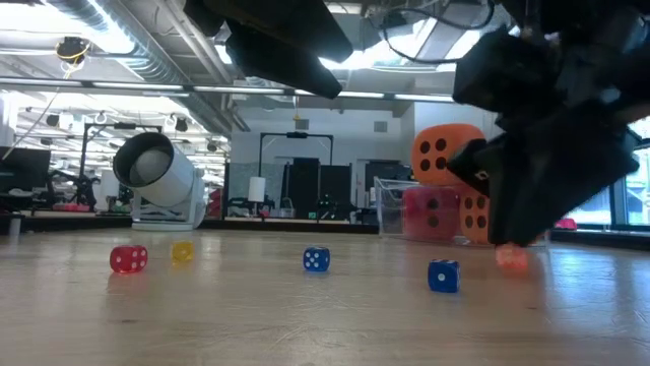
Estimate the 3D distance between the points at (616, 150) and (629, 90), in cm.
3.3
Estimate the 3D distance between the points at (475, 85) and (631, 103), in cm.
8.6
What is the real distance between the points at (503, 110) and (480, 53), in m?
0.056
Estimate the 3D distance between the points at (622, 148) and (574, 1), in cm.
11.1
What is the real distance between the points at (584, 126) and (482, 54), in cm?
7.6
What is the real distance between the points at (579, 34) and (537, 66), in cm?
6.9
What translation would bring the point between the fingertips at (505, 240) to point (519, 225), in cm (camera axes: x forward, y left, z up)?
-1.1, -0.3, 1.1
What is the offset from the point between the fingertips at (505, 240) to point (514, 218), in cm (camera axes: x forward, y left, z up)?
-0.7, -0.2, 1.5
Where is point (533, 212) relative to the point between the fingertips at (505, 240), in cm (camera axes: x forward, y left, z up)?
-1.1, -1.1, 1.9
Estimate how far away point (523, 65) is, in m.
0.218
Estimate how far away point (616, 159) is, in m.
0.192
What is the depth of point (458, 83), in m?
0.247
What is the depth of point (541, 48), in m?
0.200
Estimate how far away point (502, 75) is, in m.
0.222
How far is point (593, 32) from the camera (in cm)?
24.0
